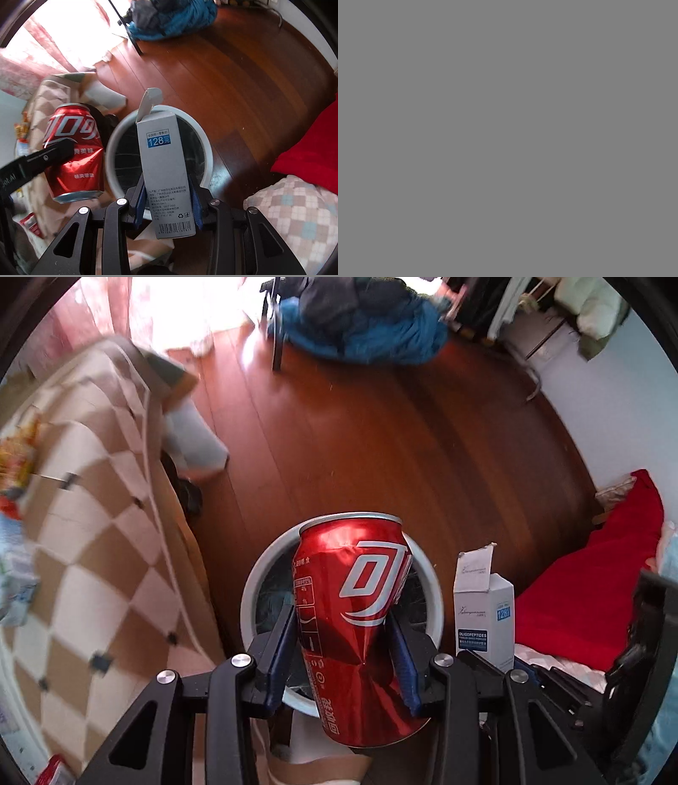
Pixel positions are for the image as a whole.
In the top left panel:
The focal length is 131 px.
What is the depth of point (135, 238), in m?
0.25
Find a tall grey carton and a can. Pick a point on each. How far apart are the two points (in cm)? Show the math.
Tall grey carton: pixel (162, 158), depth: about 10.0 cm
Can: pixel (73, 152), depth: about 11.4 cm
Gap in the image plane: about 9.7 cm
Depth gap = 11.4 - 10.0 = 1.4 cm
Distance = sqrt(gap in the image plane^2 + depth gap^2) = sqrt(9.7^2 + 1.4^2) = 9.8 cm
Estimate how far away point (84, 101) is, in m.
0.44
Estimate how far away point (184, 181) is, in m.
0.10
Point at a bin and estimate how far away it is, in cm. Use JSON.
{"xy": [202, 137], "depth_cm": 23.9}
